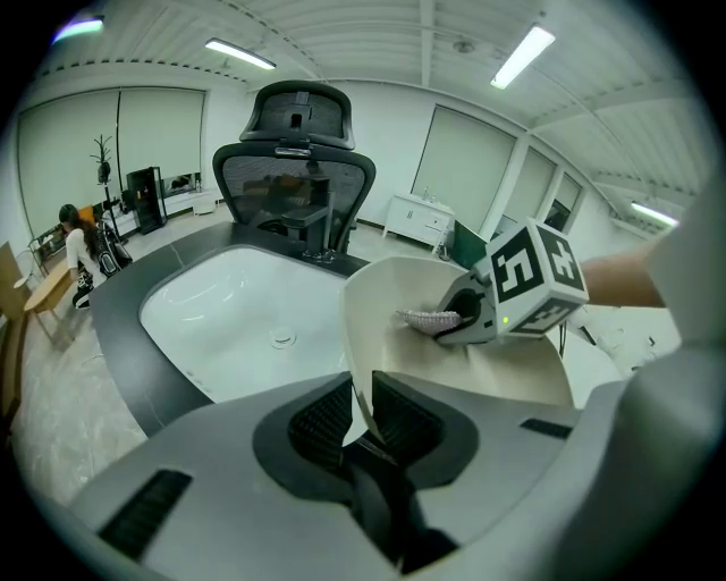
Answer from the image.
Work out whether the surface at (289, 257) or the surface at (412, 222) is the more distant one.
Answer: surface at (412, 222)
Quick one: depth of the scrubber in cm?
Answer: 21.4
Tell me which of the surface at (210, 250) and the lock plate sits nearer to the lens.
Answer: not visible
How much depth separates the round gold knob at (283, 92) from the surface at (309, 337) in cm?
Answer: not in this picture
